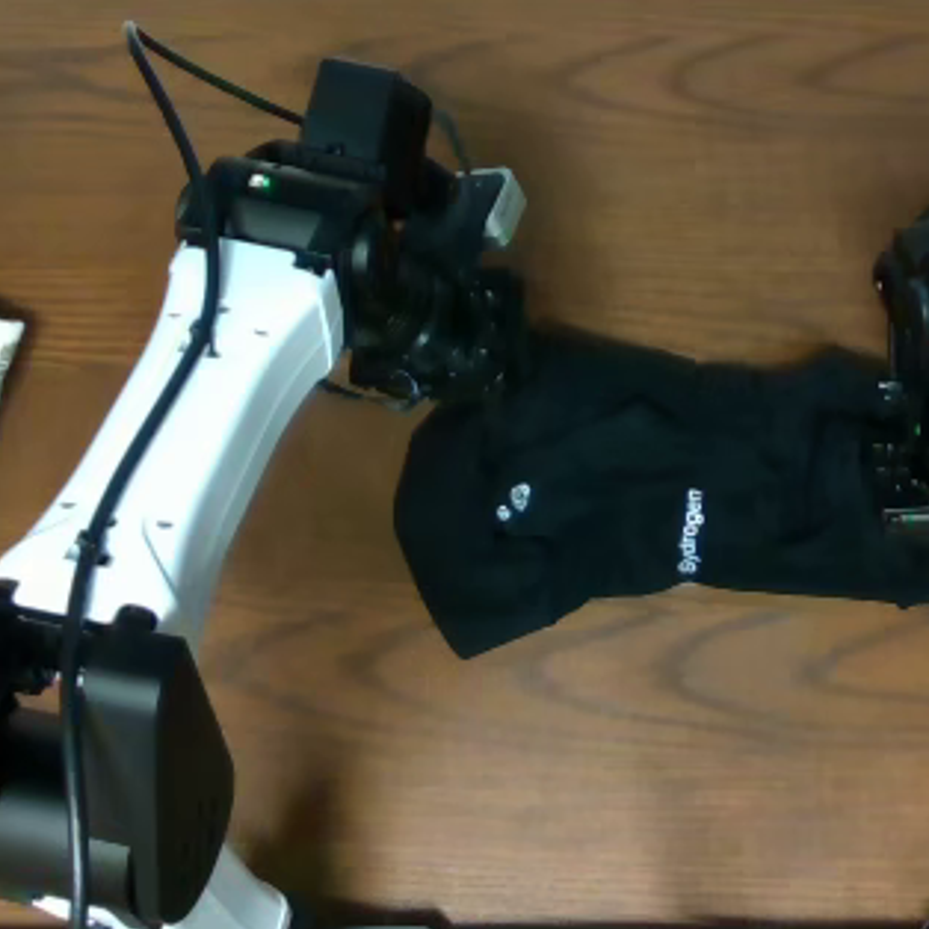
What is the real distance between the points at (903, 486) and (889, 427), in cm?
4.6
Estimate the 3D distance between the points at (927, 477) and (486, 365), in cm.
28.8
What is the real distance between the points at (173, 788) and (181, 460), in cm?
11.4
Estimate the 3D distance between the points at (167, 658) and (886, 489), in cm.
51.4
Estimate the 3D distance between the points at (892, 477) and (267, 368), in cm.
44.7
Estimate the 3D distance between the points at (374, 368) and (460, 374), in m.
0.06
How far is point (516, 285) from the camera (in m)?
0.71
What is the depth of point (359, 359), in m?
0.75
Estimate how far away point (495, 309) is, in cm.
71.5
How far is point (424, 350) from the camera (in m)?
0.70
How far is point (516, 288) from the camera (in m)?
0.71
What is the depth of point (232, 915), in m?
0.63
